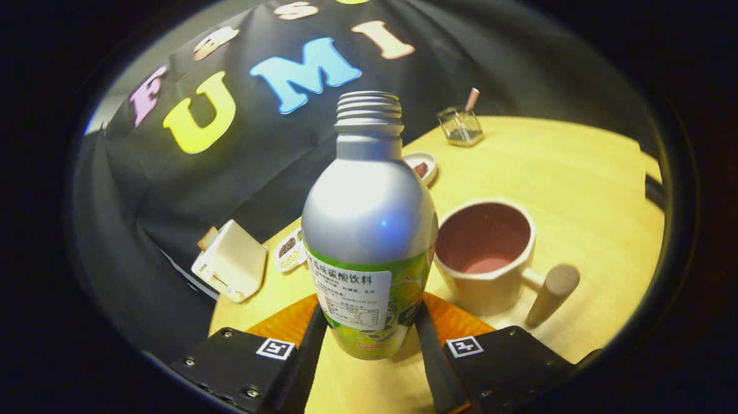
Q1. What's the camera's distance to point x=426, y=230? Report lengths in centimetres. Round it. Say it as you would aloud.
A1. Eight centimetres

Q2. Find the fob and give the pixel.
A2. No fob in view

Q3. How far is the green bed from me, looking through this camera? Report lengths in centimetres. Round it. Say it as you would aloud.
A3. Not in view

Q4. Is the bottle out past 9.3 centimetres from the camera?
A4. No

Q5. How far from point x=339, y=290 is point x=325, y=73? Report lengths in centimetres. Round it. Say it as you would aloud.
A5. Seventy-eight centimetres

